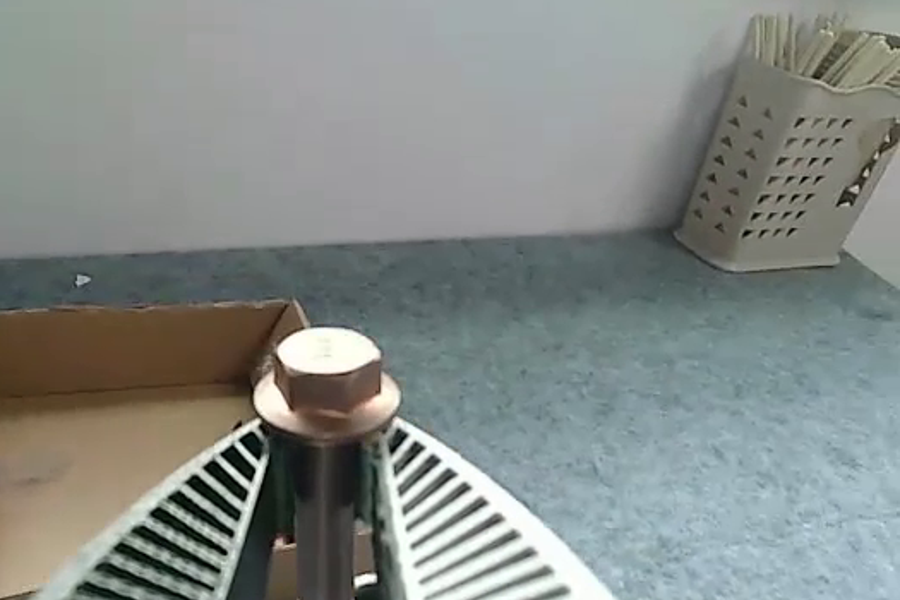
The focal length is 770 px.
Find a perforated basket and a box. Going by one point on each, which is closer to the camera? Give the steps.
Perforated basket: at (799, 155), depth ≈ 58.8 cm
Box: at (86, 402), depth ≈ 38.1 cm
Depths: 38.1 < 58.8
Answer: box
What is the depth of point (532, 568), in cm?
9.1
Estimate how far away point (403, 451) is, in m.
0.116
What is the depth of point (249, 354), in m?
0.405
